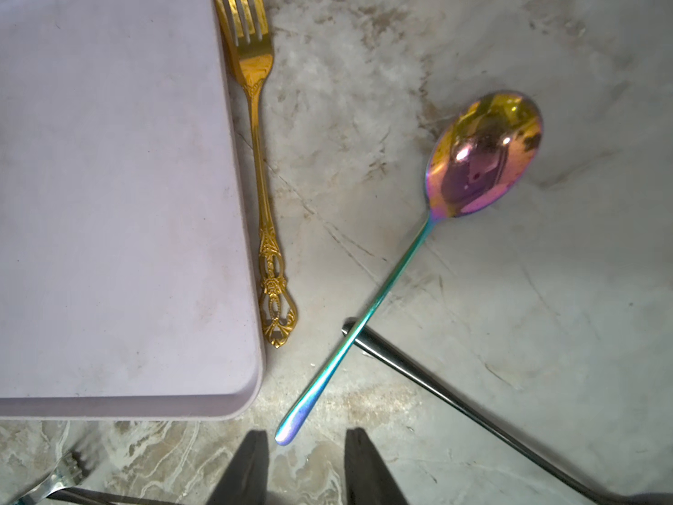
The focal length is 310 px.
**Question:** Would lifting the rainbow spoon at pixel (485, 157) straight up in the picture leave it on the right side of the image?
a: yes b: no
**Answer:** a

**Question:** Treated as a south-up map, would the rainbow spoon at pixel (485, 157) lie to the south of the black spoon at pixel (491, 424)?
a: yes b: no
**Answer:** a

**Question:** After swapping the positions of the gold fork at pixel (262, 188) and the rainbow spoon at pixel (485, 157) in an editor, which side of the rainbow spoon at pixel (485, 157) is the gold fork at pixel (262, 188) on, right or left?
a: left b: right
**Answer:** b

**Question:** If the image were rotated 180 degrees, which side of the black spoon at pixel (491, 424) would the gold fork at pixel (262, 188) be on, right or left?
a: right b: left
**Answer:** a

